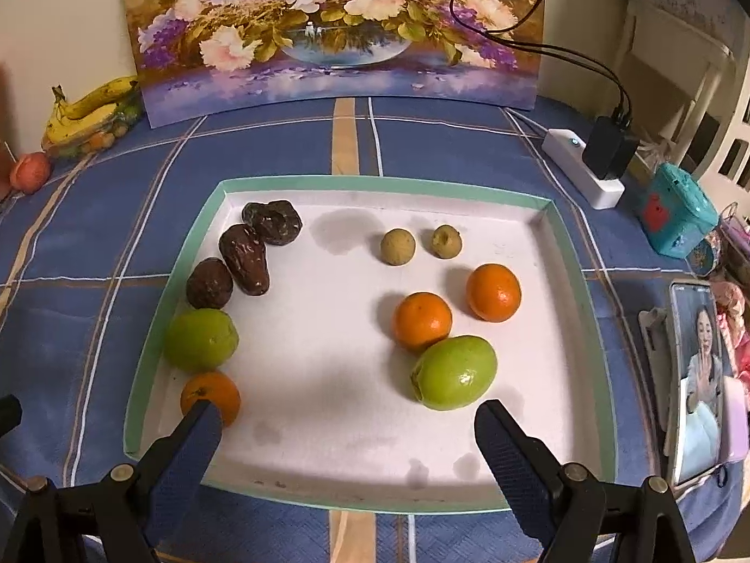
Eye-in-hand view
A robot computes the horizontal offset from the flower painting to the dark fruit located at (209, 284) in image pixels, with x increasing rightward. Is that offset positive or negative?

negative

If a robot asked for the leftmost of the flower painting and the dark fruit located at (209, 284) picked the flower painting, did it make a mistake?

yes

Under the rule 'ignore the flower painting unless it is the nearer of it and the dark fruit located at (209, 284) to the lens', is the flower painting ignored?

yes

